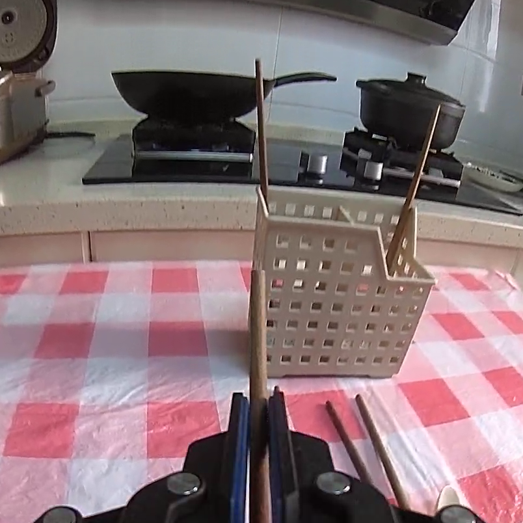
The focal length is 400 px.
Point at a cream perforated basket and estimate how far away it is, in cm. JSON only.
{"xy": [337, 315], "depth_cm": 32.1}
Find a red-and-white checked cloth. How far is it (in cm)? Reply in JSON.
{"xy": [66, 383], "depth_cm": 31.6}
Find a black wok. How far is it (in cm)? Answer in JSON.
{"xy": [168, 95], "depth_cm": 58.7}
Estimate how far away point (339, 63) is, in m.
0.94
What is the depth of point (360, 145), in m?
0.81
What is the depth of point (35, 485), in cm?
22.7
